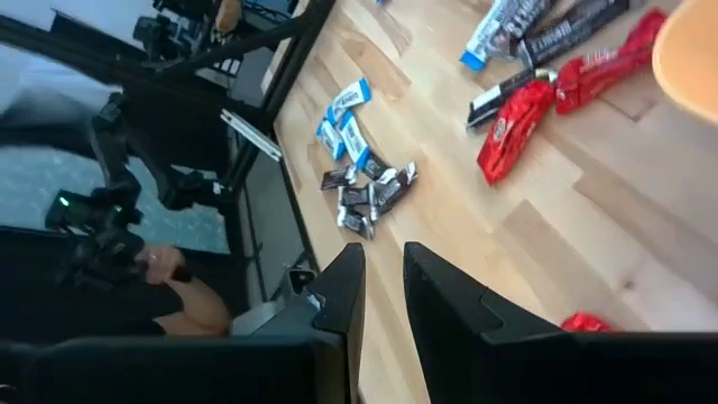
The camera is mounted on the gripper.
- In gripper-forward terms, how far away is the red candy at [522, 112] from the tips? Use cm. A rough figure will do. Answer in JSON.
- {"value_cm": 18}
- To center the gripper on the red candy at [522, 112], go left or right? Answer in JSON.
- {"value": "right"}
